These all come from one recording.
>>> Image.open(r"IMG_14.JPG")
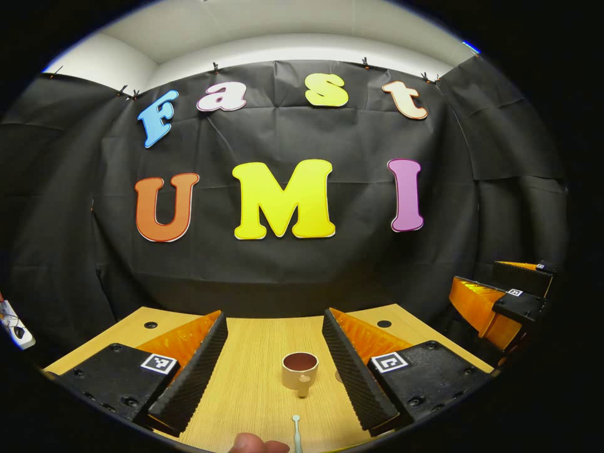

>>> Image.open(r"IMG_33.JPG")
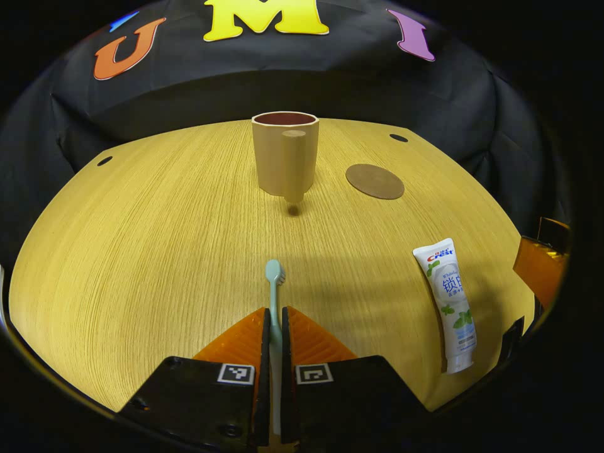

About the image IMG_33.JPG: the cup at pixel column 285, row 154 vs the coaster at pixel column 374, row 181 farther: The coaster
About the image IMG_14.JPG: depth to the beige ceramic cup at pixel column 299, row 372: 26.9 cm
